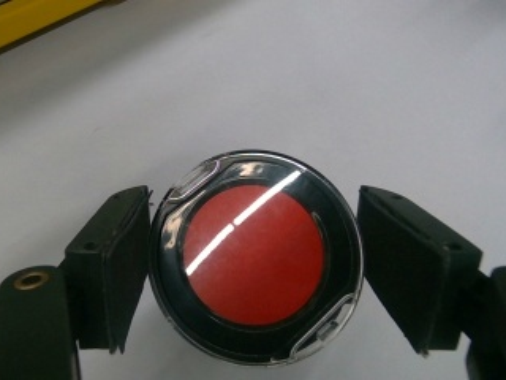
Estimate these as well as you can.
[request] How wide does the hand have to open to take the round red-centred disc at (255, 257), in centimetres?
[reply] 3 centimetres
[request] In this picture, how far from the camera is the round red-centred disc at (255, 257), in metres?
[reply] 0.08 metres
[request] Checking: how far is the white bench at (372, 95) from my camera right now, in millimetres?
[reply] 207 millimetres
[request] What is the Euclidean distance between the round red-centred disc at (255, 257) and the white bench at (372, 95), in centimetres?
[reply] 17 centimetres
